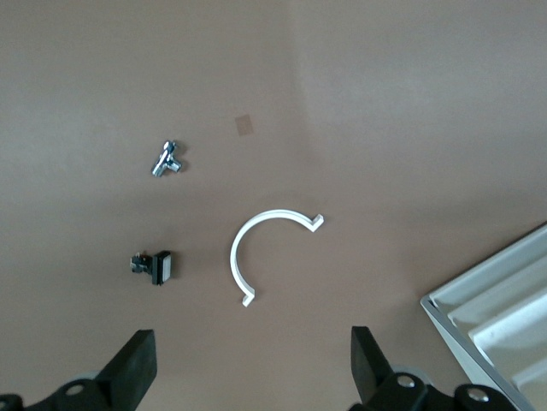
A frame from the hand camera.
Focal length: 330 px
From the camera, how far is point (156, 336)? Roughly is fine.
Answer:
It's 23in away.
Give me the range from the camera to point (198, 102). Roughly is fine.
Answer:
20in or so.
closer one? point (532, 398) / point (340, 315)
Answer:
point (532, 398)
